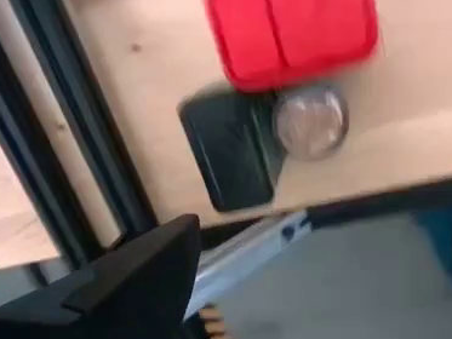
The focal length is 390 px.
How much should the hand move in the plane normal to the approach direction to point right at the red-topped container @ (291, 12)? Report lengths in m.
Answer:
0.008 m to the left, then 0.058 m up.
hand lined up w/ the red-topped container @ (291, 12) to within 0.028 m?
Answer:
No.
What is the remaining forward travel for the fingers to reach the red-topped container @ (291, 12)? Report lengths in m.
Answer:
0.070 m.
